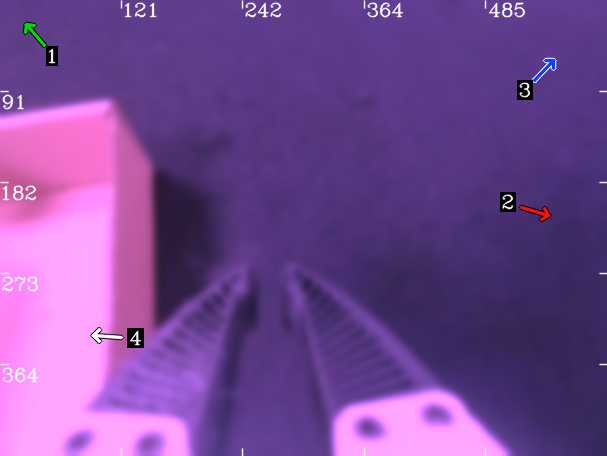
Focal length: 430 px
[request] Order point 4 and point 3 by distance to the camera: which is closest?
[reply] Point 4.
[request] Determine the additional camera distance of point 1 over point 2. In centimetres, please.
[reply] 10.1cm.
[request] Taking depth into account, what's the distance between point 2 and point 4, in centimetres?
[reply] 22.1cm.
